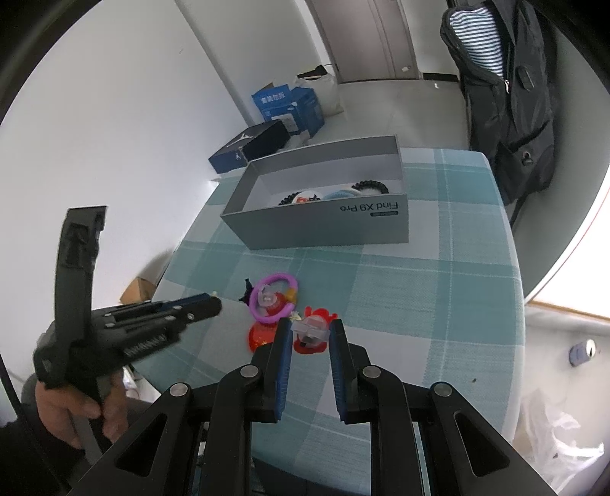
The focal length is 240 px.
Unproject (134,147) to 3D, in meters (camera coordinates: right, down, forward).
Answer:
(-0.740, -0.490, 0.687)

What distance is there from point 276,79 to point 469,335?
1821 millimetres

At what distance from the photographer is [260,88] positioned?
1.187 metres

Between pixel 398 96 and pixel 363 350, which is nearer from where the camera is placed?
pixel 363 350

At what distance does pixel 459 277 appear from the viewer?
0.173 m

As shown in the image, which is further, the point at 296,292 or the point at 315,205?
the point at 296,292

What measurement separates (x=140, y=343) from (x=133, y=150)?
1.005 meters

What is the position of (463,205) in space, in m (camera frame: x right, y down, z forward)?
(0.162, -0.062, 0.207)

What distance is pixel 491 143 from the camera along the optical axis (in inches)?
11.22

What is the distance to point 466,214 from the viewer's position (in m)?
0.200

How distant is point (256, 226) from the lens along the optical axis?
0.762 ft

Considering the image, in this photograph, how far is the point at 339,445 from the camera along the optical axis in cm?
13.7

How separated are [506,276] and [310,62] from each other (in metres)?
2.330

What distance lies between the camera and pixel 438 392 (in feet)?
0.204

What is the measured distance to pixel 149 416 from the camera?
4.8 cm

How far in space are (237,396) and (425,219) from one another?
0.225m

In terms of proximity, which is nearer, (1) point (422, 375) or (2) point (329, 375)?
(1) point (422, 375)
